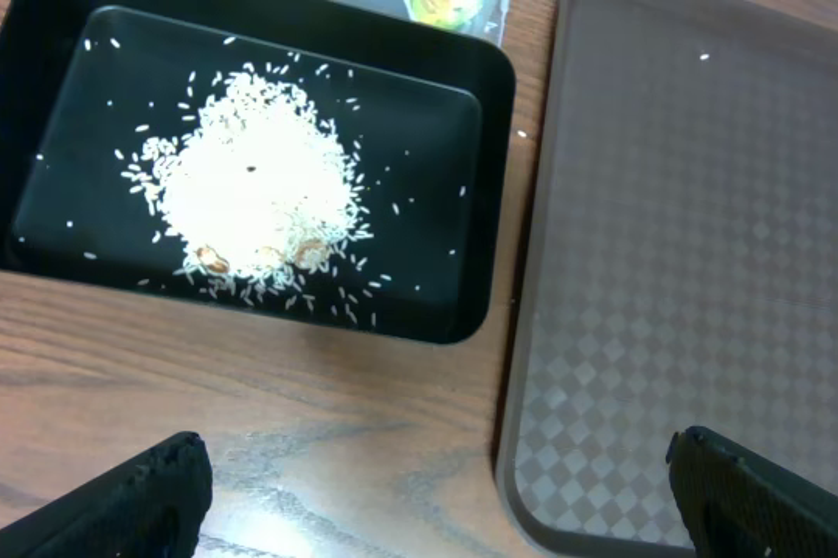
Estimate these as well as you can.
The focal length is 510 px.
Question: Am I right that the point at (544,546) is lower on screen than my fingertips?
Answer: Yes.

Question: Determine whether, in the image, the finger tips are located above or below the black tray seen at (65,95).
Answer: Below.

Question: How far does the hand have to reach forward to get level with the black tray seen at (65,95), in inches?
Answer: 9.3 inches.

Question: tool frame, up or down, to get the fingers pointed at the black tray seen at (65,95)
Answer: Up.

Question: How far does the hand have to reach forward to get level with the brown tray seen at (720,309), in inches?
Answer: 9.0 inches.

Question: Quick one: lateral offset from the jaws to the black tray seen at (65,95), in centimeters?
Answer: 21.6 centimeters to the left.

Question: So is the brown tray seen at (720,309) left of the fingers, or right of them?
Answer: Right.

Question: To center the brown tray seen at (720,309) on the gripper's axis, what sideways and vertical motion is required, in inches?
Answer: 7.6 inches to the right and 3.8 inches down.

